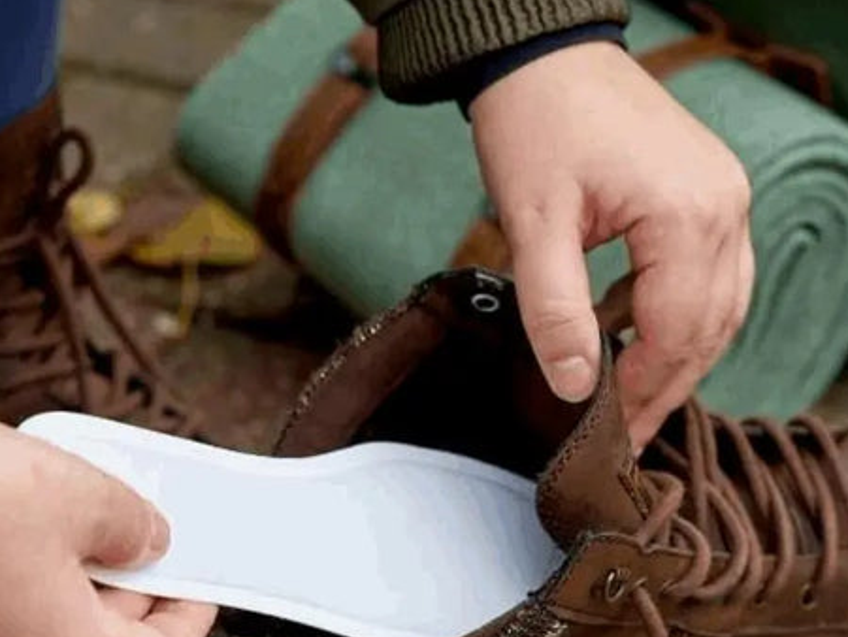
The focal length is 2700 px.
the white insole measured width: 2.6 inches.
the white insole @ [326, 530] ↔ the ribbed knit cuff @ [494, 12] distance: 8.4 inches.
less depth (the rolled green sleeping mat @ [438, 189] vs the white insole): The white insole.
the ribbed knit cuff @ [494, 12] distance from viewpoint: 41.0 inches.
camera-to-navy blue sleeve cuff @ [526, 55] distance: 41.0 inches.
